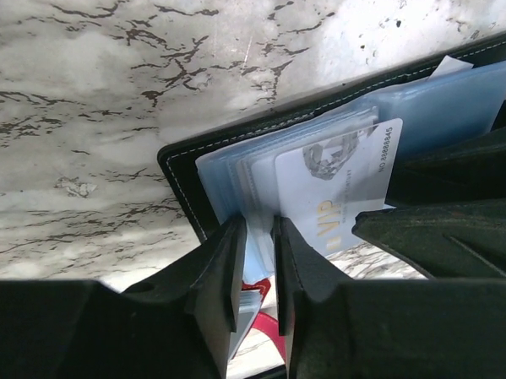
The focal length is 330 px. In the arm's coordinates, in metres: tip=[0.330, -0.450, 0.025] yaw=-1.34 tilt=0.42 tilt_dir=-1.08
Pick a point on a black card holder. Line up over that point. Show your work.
Black card holder: pixel (177, 157)
Going straight down, the gripper lands at: (258, 222)
Error right in the picture ≈ -0.026 m
Error up in the picture ≈ 0.042 m
Picture right, in the arm's axes = (cos(yaw), sin(yaw)) = (cos(-1.34), sin(-1.34)) = (0.229, -0.973)
Picture up, in the arm's axes = (-sin(yaw), cos(yaw)) = (0.973, 0.229)
Move = error right × picture right + error up × picture up = -0.026 × (0.229, -0.973) + 0.042 × (0.973, 0.229) = (0.035, 0.035) m
New position = tip + move = (0.330, -0.450) + (0.035, 0.035) = (0.365, -0.415) m
Distance to move = √(0.035² + 0.035²) = 0.049 m
Lined up before the move (within 0.02 m)? 0.049 ≥ 0.02, so no
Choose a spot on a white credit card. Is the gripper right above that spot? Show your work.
White credit card: pixel (333, 180)
Going straight down, the gripper lands at: (258, 222)
Error right in the picture ≈ 0.034 m
Error up in the picture ≈ 0.018 m
Picture right, in the arm's axes = (cos(yaw), sin(yaw)) = (cos(-1.34), sin(-1.34)) = (0.229, -0.973)
Picture up, in the arm's axes = (-sin(yaw), cos(yaw)) = (0.973, 0.229)
Move = error right × picture right + error up × picture up = 0.034 × (0.229, -0.973) + 0.018 × (0.973, 0.229) = (0.025, -0.029) m
New position = tip + move = (0.330, -0.450) + (0.025, -0.029) = (0.355, -0.479) m
Distance to move = √(0.025² + (-0.029)²) = 0.038 m
Lined up (within 0.02 m)? 0.038 ≥ 0.02, so no
